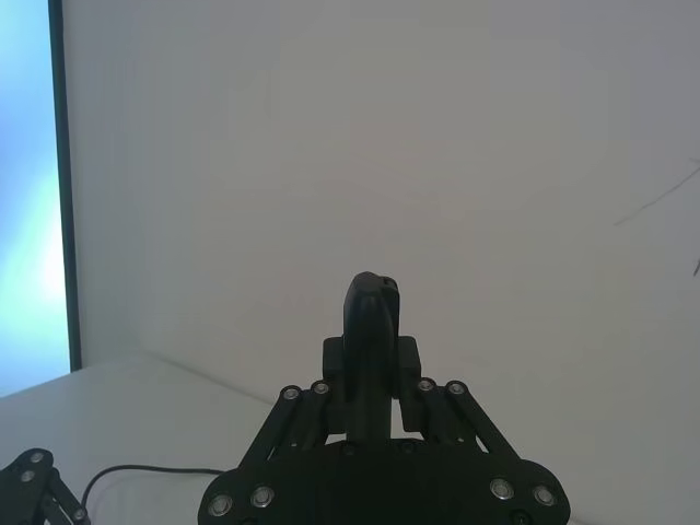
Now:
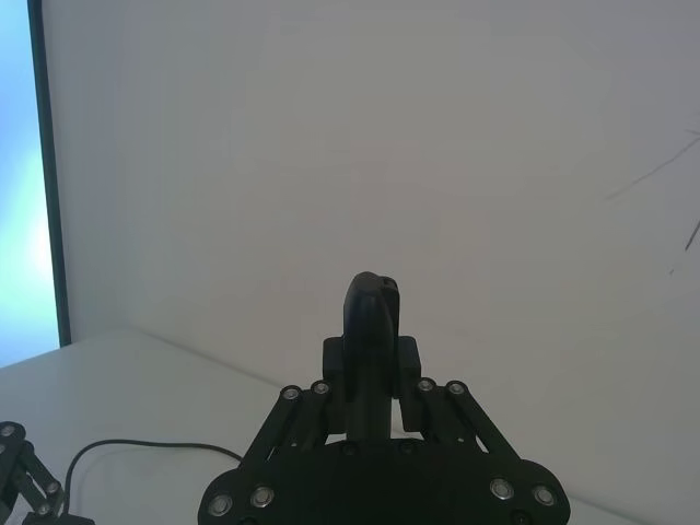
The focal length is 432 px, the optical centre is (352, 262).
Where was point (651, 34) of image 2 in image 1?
[649, 69]
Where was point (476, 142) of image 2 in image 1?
[483, 171]
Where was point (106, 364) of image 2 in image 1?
[118, 389]
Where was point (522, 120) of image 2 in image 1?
[527, 150]
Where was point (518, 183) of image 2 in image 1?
[525, 210]
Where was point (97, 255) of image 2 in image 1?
[110, 280]
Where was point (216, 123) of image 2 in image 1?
[229, 152]
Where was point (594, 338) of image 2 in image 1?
[604, 362]
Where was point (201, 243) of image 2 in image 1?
[213, 268]
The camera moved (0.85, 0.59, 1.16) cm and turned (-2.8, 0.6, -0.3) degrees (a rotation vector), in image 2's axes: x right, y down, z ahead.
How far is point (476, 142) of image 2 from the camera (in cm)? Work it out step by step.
Match in image 1: (483, 171)
Lens distortion: small
Corrected for the turn = (483, 171) rotated by (2.8, -0.6, 0.3) degrees = (480, 150)
Disparity in y = 150 - 142 = 8 px, too small to triangulate
Depth ≈ 48.9 cm
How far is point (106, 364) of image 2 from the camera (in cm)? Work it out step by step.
Match in image 1: (118, 389)
Lens distortion: small
Corrected for the turn = (118, 389) rotated by (2.8, -0.6, 0.3) degrees = (115, 366)
Disparity in x = 115 - 106 = 9 px, too small to triangulate
Depth ≈ 71.5 cm
